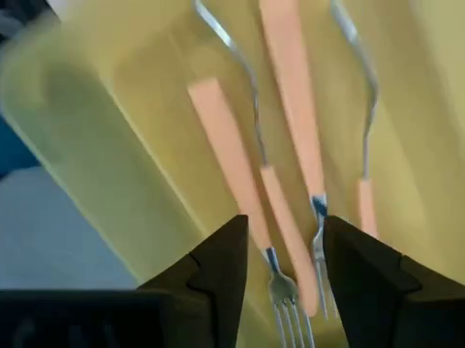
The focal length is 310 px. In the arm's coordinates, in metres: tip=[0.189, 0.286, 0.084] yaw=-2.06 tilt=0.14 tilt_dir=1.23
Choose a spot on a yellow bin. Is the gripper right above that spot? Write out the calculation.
Yellow bin: at (88, 126)
Spot straight below the gripper: (291, 154)
Error right in the picture ≈ -0.124 m
Error up in the picture ≈ 0.014 m
Picture right, in the arm's axes = (cos(yaw), sin(yaw)) = (cos(-2.06), sin(-2.06)) = (-0.470, -0.883)
Picture up, in the arm's axes = (-sin(yaw), cos(yaw)) = (0.883, -0.470)
Move = error right × picture right + error up × picture up = -0.124 × (-0.470, -0.883) + 0.014 × (0.883, -0.470) = (0.071, 0.103) m
New position = tip + move = (0.189, 0.286) + (0.071, 0.103) = (0.260, 0.389) m
Length of the move = √(0.071² + 0.103²) = 0.125 m
Lined up (within 0.02 m)? 0.125 ≥ 0.02, so no
